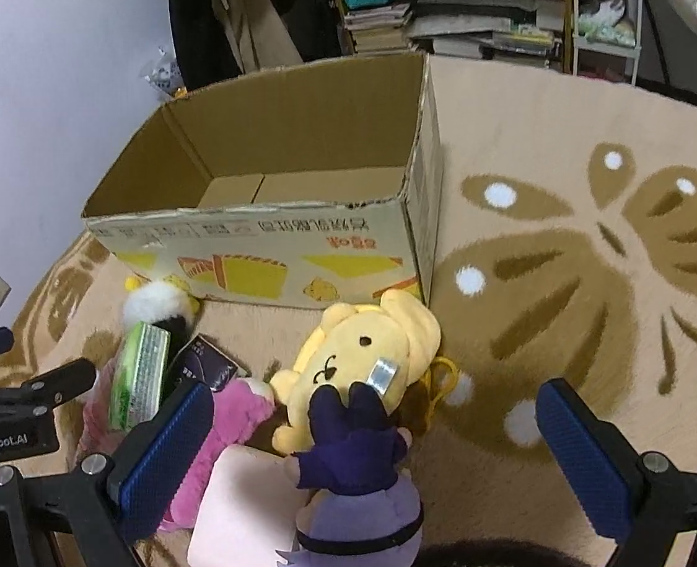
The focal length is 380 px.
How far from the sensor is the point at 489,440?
19.2 centimetres

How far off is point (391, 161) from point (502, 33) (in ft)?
3.00

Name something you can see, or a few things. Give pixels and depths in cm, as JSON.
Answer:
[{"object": "yellow plush", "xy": [371, 350], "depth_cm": 19.6}, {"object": "green tissue pack", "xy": [137, 376], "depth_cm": 21.5}, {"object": "purple plush", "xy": [355, 486], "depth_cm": 14.7}, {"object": "pink plush", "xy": [231, 417], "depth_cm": 18.9}, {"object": "pale pink block", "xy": [240, 523], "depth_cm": 15.0}, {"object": "empty open cardboard box", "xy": [277, 257], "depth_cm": 21.4}]

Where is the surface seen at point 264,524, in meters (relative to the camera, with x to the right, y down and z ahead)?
(-0.041, 0.112, 0.150)

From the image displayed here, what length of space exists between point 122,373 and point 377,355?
0.17 metres

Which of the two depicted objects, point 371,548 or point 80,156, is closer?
point 371,548

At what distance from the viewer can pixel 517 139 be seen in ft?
1.06

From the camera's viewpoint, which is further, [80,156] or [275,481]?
[80,156]

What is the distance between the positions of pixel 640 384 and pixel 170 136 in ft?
1.39

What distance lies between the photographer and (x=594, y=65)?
2.777 feet

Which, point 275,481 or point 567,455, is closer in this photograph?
point 567,455

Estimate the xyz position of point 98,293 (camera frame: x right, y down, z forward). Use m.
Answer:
(-0.276, 0.013, 0.355)

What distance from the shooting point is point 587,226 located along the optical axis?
9.69 inches

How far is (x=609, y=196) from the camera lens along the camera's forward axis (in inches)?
10.00

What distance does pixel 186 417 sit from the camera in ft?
0.30

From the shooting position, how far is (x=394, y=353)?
0.640ft

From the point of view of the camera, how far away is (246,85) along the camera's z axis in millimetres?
272

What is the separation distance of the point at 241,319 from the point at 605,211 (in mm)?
298
